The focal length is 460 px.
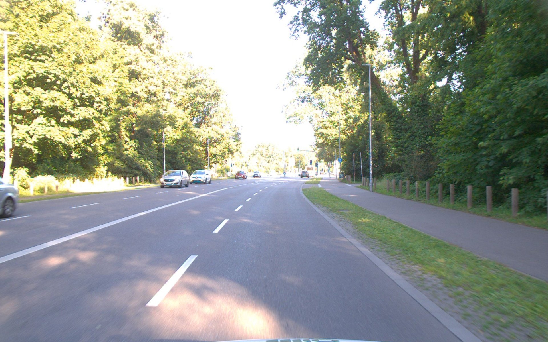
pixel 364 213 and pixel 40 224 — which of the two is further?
pixel 364 213

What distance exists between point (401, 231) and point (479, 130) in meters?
7.83

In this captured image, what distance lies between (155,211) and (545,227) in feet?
39.7

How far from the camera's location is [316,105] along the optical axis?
3098 inches

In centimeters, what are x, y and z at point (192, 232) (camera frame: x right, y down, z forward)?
(-207, 148, 1103)

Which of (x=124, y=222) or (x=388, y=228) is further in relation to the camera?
(x=124, y=222)

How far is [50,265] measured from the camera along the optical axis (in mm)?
7108

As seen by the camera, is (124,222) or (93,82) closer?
(124,222)

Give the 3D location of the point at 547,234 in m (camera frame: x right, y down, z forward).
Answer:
(6.09, 1.44, 10.43)

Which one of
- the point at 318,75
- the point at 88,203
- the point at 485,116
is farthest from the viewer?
the point at 318,75

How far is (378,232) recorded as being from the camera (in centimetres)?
1134

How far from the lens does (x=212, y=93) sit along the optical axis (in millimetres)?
75039

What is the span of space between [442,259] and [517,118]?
26.0ft

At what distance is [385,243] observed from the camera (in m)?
9.80

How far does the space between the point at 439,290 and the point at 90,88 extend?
27.7 m

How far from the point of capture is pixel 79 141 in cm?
3007

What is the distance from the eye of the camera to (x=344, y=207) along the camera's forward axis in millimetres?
18642

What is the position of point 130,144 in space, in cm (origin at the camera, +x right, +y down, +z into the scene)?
(-1628, -254, 5083)

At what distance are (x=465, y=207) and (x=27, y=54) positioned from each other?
23909mm

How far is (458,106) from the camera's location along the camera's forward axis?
19.1 m

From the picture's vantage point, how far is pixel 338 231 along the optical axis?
38.2 feet

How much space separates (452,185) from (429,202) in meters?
1.57

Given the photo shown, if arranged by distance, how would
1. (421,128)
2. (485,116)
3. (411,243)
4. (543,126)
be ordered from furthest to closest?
(421,128) → (485,116) → (543,126) → (411,243)
